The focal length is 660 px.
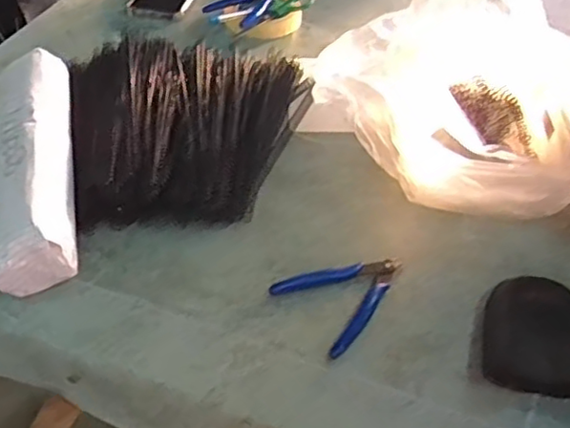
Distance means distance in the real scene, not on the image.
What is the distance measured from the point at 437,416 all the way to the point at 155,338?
0.235 m

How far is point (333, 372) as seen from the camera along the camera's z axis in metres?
0.555

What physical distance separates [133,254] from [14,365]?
0.461 feet

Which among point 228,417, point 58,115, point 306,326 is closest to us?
point 228,417

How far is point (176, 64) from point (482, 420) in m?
0.495

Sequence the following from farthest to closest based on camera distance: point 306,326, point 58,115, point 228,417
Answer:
point 58,115, point 306,326, point 228,417

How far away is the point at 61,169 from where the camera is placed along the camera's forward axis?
0.621 meters

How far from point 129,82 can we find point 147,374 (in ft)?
1.112

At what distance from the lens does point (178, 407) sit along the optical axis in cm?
52.9

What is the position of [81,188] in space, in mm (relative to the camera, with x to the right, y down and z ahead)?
(-192, -24, 626)

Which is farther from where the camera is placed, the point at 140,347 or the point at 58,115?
the point at 58,115

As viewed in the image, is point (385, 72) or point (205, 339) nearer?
point (205, 339)

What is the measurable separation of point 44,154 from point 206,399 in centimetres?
28.1

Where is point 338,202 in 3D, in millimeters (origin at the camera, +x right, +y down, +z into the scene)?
(54, -12, 669)

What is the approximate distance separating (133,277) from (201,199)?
0.093m

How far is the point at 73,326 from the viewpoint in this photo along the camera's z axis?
0.556 metres

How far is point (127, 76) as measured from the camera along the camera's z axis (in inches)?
28.59

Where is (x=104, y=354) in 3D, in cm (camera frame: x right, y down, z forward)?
(-14.5, 11.3, 54.1)

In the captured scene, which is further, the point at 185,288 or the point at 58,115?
the point at 58,115

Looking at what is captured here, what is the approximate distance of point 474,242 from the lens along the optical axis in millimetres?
647

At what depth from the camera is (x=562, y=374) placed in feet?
1.762

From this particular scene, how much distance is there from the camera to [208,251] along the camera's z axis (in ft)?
2.007

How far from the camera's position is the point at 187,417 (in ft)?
1.752
